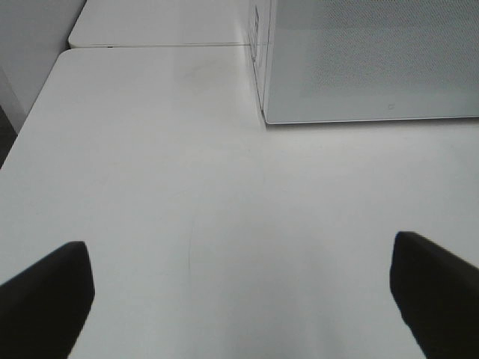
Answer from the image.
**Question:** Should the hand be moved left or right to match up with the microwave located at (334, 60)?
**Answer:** right

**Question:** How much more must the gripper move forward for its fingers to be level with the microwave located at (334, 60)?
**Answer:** around 38.0 centimeters

